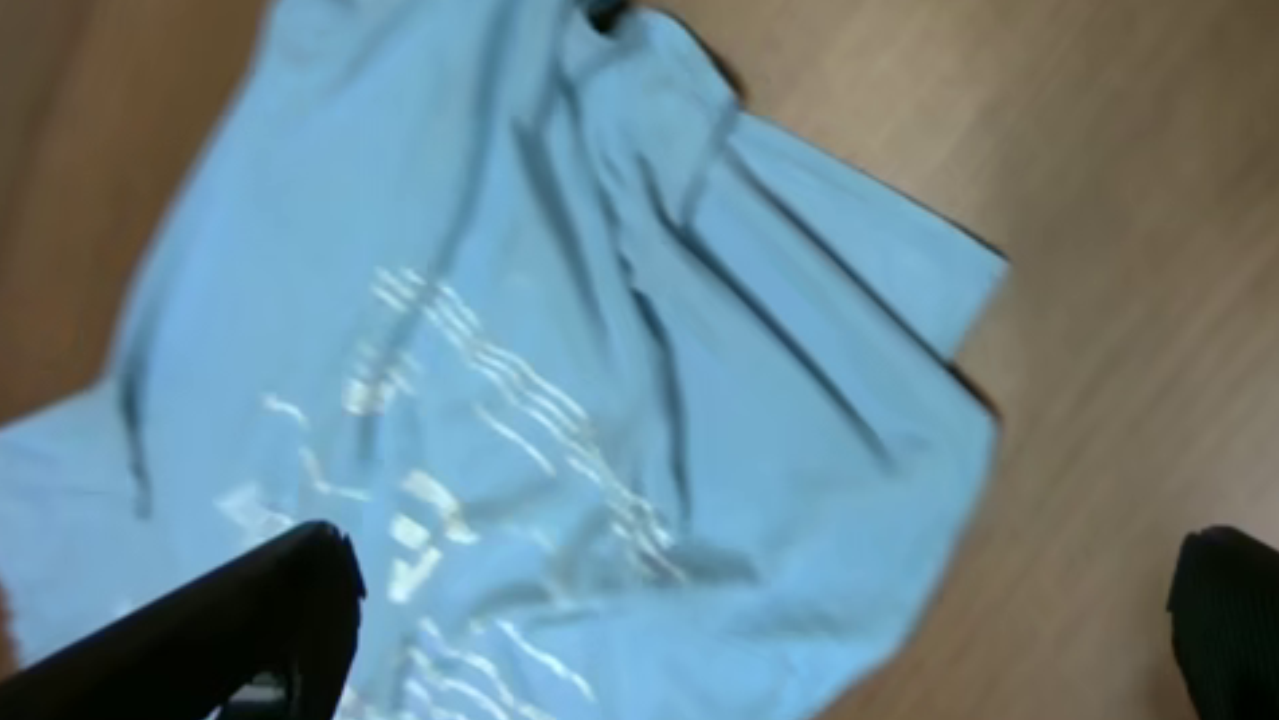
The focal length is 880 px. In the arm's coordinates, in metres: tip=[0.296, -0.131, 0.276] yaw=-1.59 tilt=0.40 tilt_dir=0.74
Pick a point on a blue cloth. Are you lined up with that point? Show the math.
Blue cloth: at (541, 326)
Going straight down, the gripper lands at: (955, 245)
Gap right in the image ≈ -0.197 m
Gap up in the image ≈ -0.050 m
Image right, in the arm's axes = (cos(yaw), sin(yaw)) = (cos(-1.59), sin(-1.59)) = (-0.019, -1.000)
Image up, in the arm's axes = (-sin(yaw), cos(yaw)) = (1.000, -0.019)
Move = gap right · image right + gap up · image up = -0.197 · (-0.019, -1.000) + (-0.050) · (1.000, -0.019) = (-0.046, 0.198) m
New position = tip + move = (0.296, -0.131) + (-0.046, 0.198) = (0.250, 0.067) m
Distance to move = √((-0.046)² + 0.198²) = 0.203 m
Lined up (within 0.02 m)? 0.203 ≥ 0.02, so no
